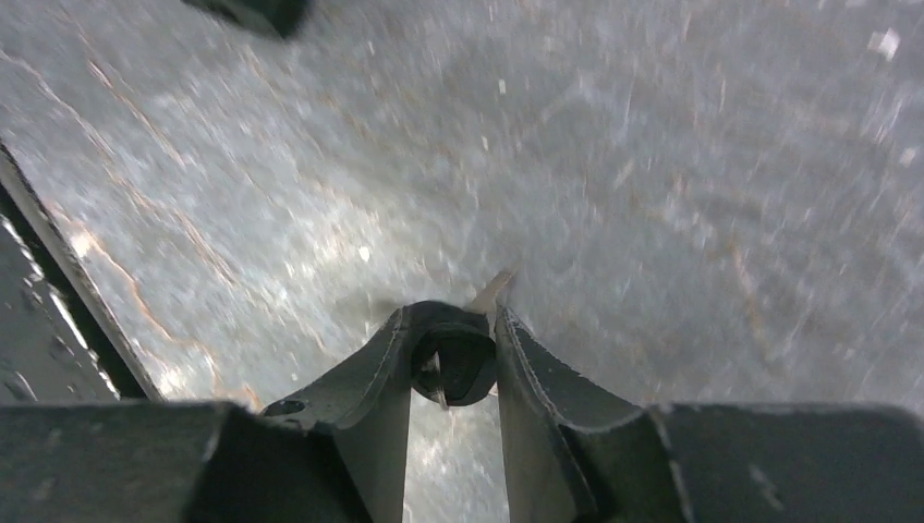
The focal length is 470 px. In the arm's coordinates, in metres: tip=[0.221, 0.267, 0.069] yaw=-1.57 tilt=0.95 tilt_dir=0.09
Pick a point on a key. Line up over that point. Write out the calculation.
Key: at (459, 365)
Where the gripper would land: (456, 317)
Offset right in the image ≈ 0.001 m
Offset up in the image ≈ -0.015 m
Image right, in the arm's axes = (cos(yaw), sin(yaw)) = (cos(-1.57), sin(-1.57)) = (0.001, -1.000)
Image up, in the arm's axes = (-sin(yaw), cos(yaw)) = (1.000, 0.001)
Move = offset right × image right + offset up × image up = 0.001 × (0.001, -1.000) + (-0.015) × (1.000, 0.001) = (-0.015, -0.001) m
Goal = tip + move = (0.221, 0.267) + (-0.015, -0.001) = (0.206, 0.266) m
Length of the move = √((-0.015)² + (-0.001)²) = 0.015 m
Lined up before the move (within 0.02 m)? 0.015 < 0.02, so yes
